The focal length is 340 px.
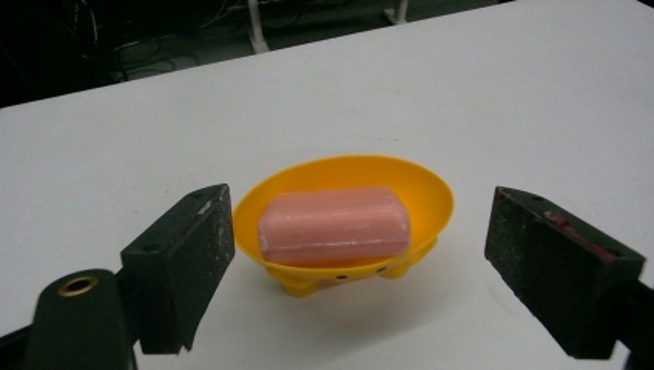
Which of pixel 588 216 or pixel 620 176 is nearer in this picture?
pixel 588 216

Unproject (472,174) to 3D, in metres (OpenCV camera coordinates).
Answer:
(0.120, -0.009, 0.276)

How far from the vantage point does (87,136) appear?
0.303 meters

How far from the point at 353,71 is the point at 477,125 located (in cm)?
14.0

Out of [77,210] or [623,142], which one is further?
[623,142]

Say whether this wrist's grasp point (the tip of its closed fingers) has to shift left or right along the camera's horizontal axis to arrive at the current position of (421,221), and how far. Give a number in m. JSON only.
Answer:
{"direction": "right", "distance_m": 0.049}

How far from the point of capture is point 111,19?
1.281 m

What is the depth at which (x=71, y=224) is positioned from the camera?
0.808 ft

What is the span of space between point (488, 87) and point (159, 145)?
32.8 cm

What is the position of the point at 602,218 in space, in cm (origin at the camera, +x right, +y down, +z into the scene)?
(20.8, 2.5, 25.1)

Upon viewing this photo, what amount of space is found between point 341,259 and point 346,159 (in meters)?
0.069

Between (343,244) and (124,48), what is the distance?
5.201 ft

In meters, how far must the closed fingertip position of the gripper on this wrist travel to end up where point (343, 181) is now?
0.104

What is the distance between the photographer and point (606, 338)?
0.066 meters

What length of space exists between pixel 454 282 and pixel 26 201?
1.064 feet

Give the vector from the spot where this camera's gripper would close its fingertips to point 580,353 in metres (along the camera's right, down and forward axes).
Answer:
(0.042, 0.027, -0.045)

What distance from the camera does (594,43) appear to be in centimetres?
40.1

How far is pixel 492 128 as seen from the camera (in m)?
0.310

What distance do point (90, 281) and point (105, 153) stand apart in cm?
27.6

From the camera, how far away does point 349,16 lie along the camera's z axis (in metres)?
1.628

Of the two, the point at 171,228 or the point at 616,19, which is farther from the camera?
the point at 616,19

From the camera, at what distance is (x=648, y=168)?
0.281 meters

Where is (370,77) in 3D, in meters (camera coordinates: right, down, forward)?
(0.046, -0.115, 0.356)

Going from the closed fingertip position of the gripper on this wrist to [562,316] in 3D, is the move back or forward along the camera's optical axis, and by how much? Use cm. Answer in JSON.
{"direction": "back", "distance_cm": 4.3}

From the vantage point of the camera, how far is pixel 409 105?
32.9 centimetres

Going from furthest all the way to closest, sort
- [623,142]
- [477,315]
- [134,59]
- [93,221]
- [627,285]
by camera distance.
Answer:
[134,59]
[623,142]
[93,221]
[477,315]
[627,285]

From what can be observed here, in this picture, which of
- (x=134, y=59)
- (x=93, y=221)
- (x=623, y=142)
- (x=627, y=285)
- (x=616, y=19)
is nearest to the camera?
(x=627, y=285)
